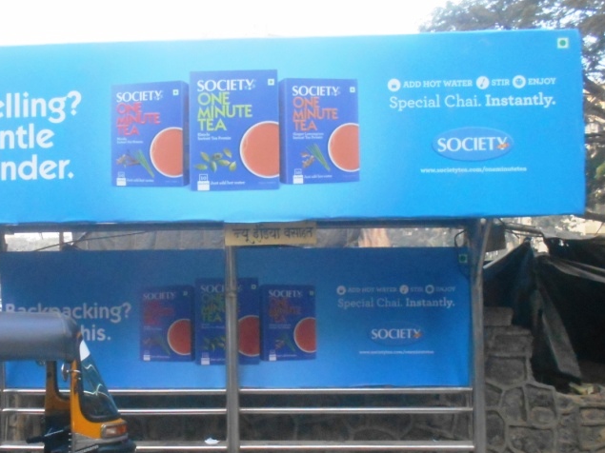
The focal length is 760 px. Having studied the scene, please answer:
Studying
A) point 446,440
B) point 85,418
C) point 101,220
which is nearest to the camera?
point 85,418

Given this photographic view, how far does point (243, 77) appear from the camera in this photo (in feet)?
19.9

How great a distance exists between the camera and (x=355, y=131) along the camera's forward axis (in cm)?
606

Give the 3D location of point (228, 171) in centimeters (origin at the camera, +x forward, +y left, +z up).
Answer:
(594, 58, 43)

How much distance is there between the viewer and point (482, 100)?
6.16 meters

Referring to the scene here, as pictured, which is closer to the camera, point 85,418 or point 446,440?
point 85,418

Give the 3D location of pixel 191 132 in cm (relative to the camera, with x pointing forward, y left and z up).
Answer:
(596, 87, 74)

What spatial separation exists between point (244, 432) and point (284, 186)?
7.78 ft

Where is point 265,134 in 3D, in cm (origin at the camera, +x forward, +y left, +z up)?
(602, 30, 72)

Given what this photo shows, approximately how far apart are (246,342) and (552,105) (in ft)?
10.2

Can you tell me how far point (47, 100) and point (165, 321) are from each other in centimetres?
210

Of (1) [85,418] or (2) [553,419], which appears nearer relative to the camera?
(1) [85,418]

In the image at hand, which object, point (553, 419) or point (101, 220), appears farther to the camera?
point (553, 419)

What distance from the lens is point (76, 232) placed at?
22.8ft

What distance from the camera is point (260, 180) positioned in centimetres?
595

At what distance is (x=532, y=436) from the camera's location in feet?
22.6

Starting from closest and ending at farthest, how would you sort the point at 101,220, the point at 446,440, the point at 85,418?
the point at 85,418 → the point at 101,220 → the point at 446,440

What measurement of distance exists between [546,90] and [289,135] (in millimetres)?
2022

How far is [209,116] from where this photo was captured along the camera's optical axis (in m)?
6.00

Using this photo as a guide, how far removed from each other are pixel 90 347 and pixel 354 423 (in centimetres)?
245

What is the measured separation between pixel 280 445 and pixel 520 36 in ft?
12.4

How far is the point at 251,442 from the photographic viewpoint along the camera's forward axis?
21.1 ft

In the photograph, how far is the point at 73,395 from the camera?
458 cm
